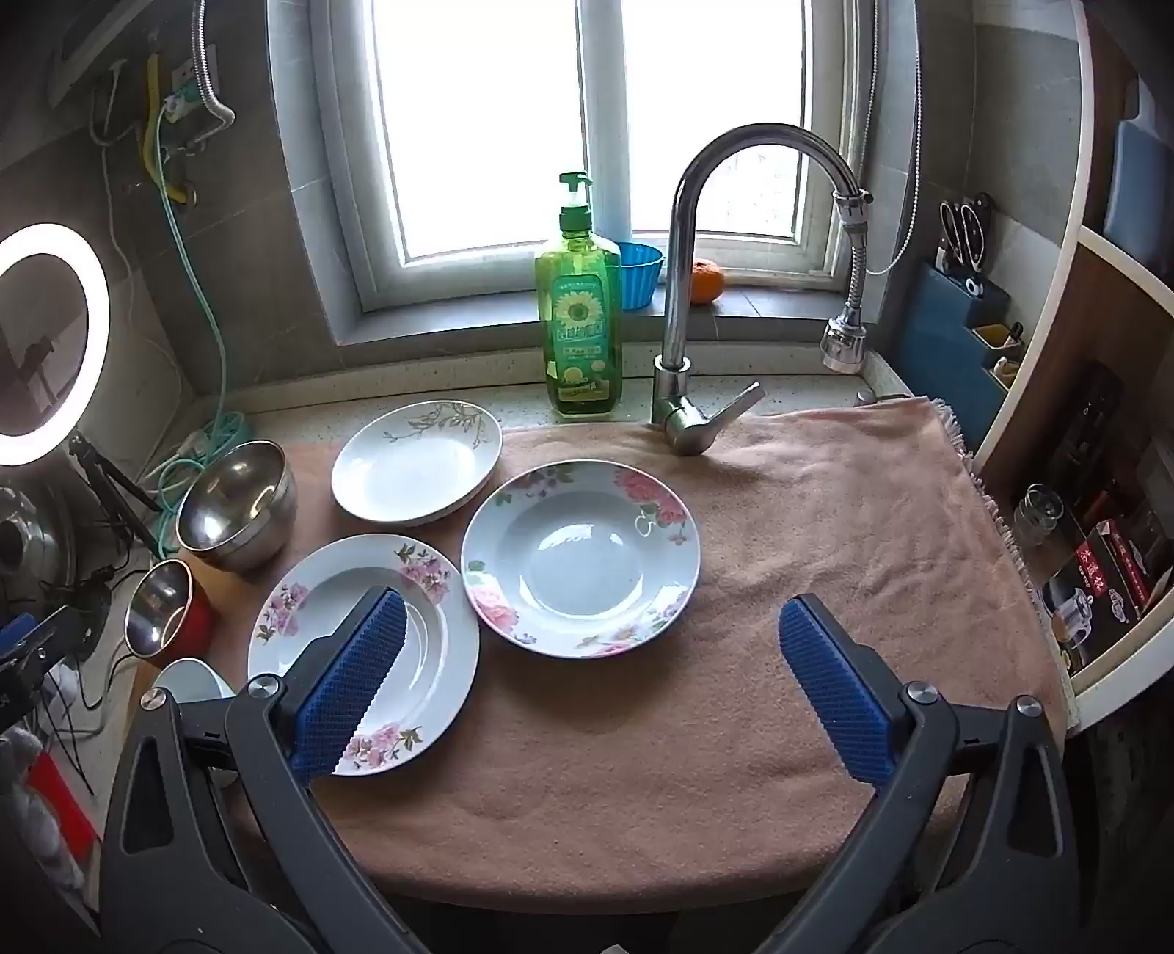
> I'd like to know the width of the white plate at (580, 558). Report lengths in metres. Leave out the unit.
0.178
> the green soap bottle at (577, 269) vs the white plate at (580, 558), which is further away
green soap bottle
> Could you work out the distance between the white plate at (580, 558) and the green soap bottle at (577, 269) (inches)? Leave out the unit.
11.0
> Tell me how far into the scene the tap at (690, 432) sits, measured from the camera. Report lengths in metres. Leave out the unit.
0.424
